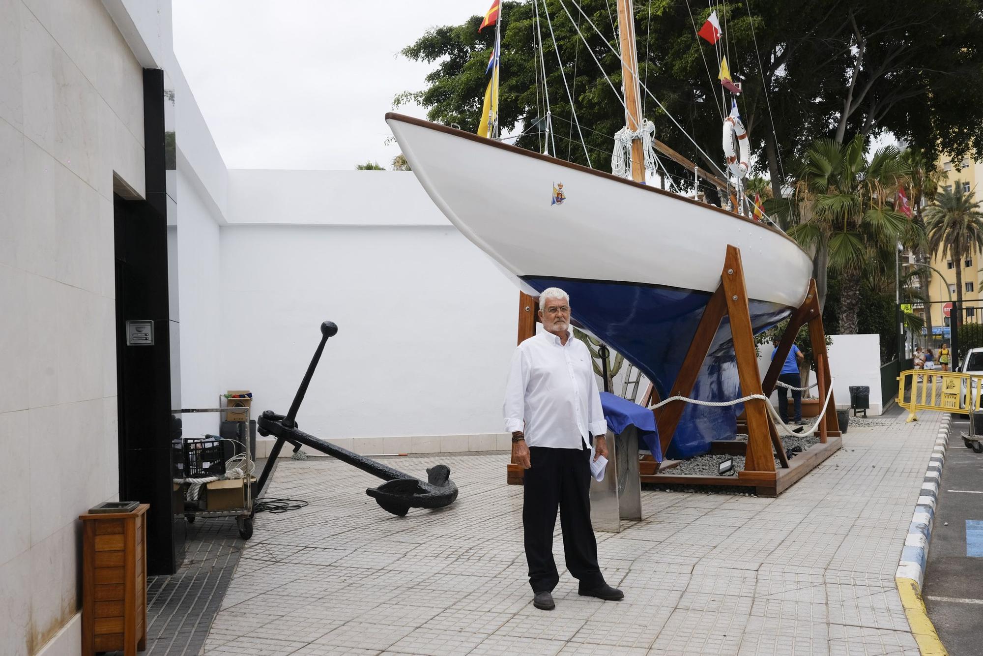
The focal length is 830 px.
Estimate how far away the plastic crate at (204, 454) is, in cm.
598.4
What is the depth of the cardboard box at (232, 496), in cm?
585.2
